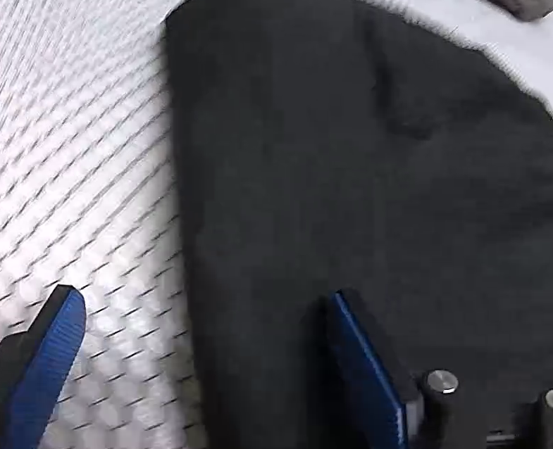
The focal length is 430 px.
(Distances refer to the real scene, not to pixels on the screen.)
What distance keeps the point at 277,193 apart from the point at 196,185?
0.096 ft

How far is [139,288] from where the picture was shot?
0.149 meters

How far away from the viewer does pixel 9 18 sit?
0.654 ft

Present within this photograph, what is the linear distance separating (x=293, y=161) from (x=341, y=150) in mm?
25

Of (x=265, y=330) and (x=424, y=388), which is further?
(x=265, y=330)

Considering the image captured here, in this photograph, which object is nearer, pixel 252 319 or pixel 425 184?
pixel 252 319

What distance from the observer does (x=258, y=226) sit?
0.148m

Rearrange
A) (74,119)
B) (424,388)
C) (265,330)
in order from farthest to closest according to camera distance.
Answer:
1. (74,119)
2. (265,330)
3. (424,388)

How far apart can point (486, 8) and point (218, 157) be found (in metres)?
0.681

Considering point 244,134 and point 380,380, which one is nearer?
point 380,380

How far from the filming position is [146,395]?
129mm

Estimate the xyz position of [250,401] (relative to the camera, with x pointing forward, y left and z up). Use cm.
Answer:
(11.8, 0.6, -5.1)

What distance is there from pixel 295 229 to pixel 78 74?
0.450 feet

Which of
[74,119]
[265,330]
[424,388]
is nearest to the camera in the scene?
[424,388]

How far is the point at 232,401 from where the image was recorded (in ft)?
0.387

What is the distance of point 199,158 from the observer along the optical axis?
156 mm

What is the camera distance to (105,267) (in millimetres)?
148

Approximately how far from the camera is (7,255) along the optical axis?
0.134 m

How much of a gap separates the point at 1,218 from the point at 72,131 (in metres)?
0.054

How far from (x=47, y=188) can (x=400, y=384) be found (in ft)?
0.470

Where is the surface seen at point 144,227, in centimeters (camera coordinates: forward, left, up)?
(16.3, 5.1, -0.2)

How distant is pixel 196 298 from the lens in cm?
13.4

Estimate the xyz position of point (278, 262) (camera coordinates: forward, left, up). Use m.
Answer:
(0.143, -0.001, -0.013)
